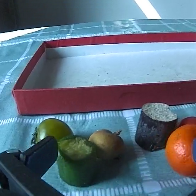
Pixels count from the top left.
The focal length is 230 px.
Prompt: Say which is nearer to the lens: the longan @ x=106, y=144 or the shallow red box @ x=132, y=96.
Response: The longan.

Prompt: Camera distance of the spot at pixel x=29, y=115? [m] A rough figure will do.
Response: Around 0.26 m.

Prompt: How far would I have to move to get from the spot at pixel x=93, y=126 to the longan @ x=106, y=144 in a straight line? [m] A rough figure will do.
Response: Around 0.06 m.

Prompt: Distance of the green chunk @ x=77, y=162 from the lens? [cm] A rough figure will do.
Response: Around 16 cm.

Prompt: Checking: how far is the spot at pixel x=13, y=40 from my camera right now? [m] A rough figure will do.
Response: Around 0.57 m.

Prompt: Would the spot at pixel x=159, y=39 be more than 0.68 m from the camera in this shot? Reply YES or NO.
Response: NO.

